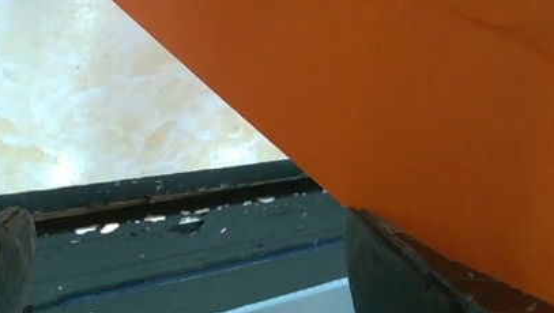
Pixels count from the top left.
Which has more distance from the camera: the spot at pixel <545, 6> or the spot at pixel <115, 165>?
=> spot at pixel <115, 165>
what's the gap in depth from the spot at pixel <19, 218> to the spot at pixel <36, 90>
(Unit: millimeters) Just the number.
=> 152
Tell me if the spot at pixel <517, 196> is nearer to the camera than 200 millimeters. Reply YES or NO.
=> YES
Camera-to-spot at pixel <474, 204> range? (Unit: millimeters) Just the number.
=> 127
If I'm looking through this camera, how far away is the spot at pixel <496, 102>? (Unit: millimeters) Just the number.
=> 121
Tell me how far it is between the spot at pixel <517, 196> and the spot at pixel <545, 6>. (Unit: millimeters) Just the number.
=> 35
